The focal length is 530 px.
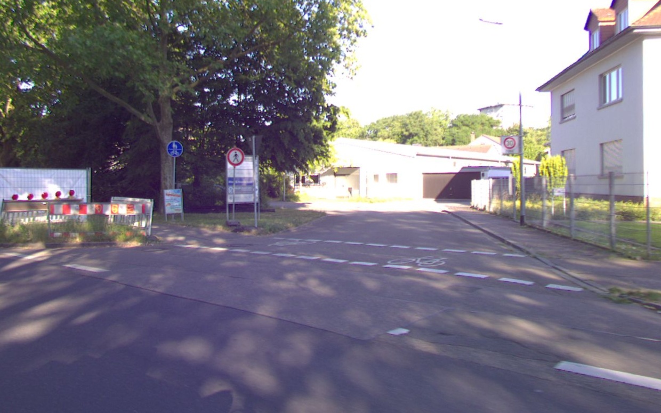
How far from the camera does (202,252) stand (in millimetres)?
11710

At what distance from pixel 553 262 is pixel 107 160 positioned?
26.4 metres

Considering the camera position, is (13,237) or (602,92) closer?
(13,237)

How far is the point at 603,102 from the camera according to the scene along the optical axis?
24660 millimetres

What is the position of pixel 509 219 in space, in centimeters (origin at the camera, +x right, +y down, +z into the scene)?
(646, 45, 1958)

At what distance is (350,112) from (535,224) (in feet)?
42.9

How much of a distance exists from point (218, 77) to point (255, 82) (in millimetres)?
1842

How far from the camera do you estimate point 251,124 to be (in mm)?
25993

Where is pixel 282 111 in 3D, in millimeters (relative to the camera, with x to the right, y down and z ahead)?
(-2347, -4521, 25667)

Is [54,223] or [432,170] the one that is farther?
[432,170]

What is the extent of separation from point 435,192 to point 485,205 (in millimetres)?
15561

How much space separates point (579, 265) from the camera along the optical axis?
363 inches

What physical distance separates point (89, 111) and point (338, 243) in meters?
23.7

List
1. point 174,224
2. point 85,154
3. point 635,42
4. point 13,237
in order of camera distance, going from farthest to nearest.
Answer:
point 85,154
point 635,42
point 174,224
point 13,237

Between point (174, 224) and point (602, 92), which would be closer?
point (174, 224)

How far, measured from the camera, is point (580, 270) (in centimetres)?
869

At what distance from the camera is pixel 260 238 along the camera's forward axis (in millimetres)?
14968

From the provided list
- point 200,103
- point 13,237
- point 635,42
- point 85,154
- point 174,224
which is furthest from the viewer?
point 85,154

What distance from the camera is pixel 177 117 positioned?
25.3 meters

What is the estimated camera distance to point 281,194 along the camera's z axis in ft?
159

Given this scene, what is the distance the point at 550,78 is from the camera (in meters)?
32.2

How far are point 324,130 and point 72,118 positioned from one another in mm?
15736

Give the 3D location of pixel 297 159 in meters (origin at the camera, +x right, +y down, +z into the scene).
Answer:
(-1.75, -2.39, 27.56)
